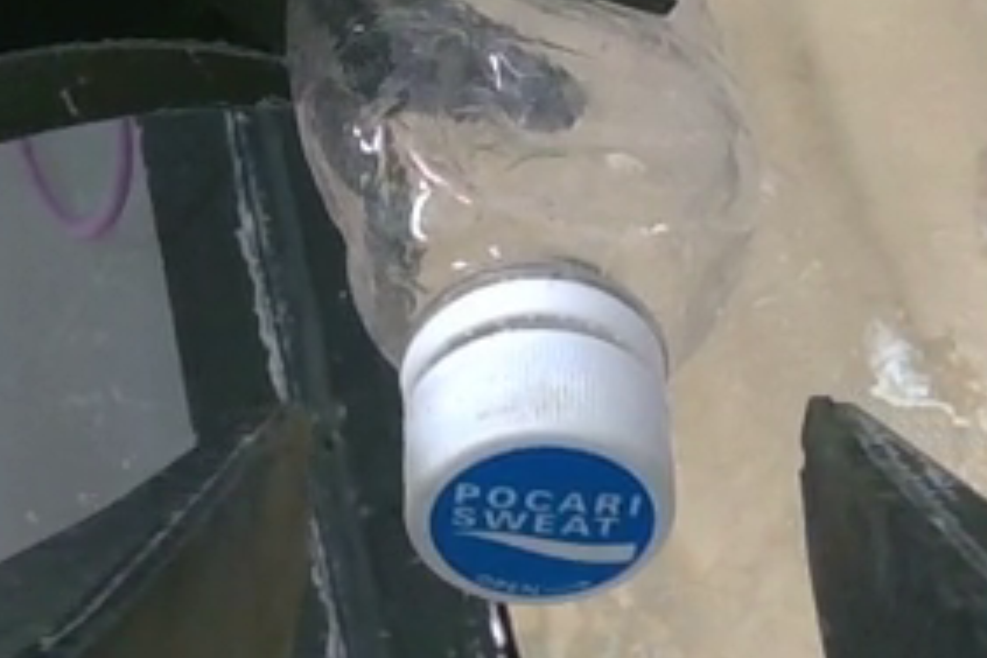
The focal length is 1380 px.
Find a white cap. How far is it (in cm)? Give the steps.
Location: (540, 463)
Edge pixels: (537, 274), (537, 600)
Span in the image = 600 - 274 = 326 px
Real span: about 3.6 cm
Distance from the camera = focal length * real span / span in the image = 1380 * 3.6 / 326 = 15.2 cm
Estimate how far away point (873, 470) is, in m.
0.118
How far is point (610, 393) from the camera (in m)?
0.145
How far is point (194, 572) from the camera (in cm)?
10.4
